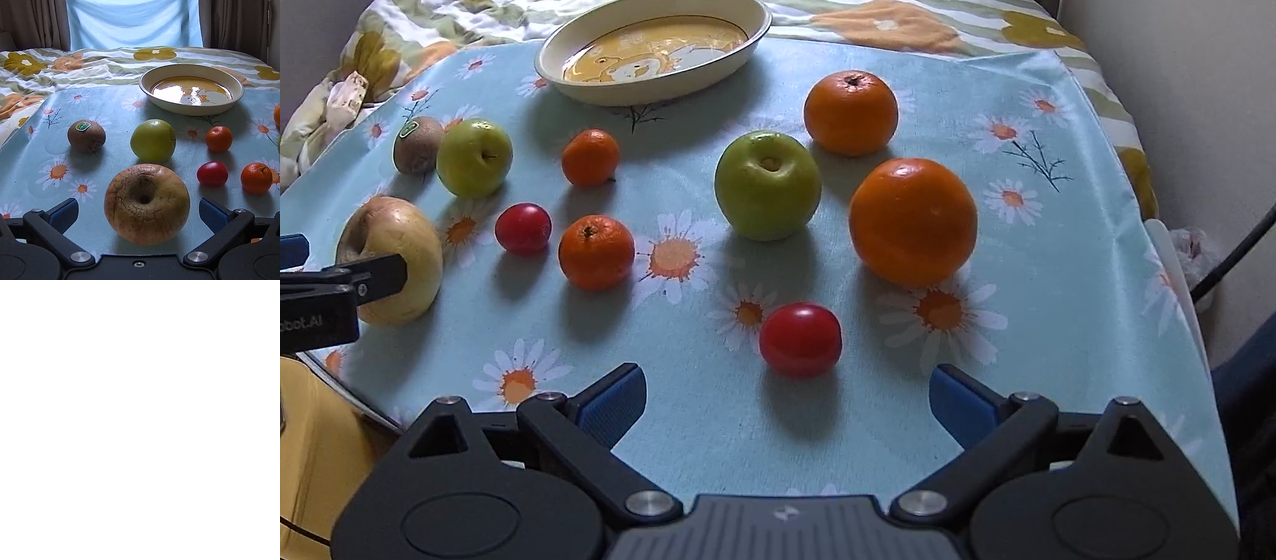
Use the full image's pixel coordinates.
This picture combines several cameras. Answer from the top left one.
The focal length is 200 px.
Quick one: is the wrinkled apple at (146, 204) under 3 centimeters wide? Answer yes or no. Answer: No.
